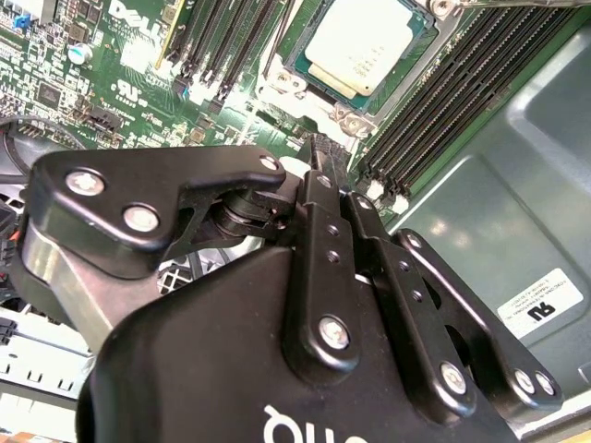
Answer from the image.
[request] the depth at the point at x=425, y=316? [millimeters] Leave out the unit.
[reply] 86
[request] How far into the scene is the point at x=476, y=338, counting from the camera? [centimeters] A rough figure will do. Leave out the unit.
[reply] 10
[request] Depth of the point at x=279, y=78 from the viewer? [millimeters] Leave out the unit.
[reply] 196
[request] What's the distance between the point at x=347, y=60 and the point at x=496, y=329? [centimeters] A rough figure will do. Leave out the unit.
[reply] 14
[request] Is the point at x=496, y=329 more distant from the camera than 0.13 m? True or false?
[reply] False
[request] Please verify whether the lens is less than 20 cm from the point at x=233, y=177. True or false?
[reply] True
